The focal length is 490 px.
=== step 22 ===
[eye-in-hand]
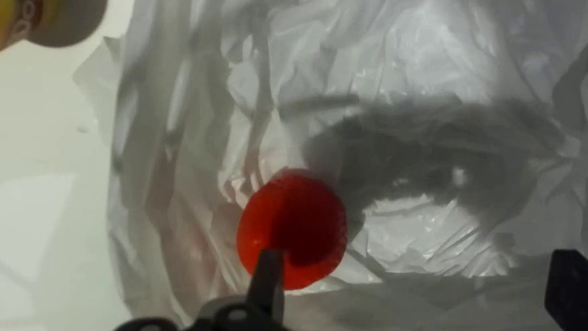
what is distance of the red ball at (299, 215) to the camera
7.0 inches
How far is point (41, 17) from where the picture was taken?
7.2 inches
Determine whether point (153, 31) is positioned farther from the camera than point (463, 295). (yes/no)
no
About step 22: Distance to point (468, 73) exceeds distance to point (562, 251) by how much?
1.0 inches
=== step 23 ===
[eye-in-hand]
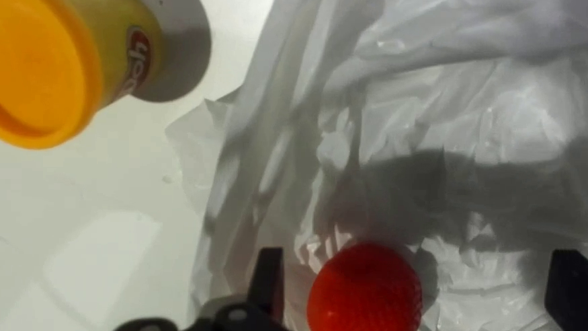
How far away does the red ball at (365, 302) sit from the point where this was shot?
6.6 inches
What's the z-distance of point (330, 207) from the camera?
7.5 inches
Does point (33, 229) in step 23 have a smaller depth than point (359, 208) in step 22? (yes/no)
no
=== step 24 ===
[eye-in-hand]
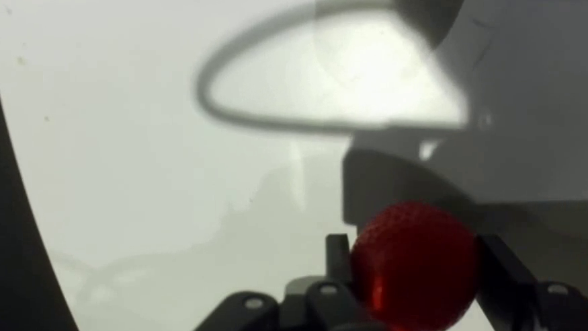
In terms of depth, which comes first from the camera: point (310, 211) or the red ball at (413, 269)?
the red ball at (413, 269)
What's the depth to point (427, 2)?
6.4 inches
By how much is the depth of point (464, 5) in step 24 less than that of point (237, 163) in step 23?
1.3 inches
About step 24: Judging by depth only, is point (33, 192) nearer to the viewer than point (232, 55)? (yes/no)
no
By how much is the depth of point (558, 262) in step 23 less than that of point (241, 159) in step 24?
2.3 inches
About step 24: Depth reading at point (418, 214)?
5.9 inches
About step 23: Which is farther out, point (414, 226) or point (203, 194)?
point (203, 194)
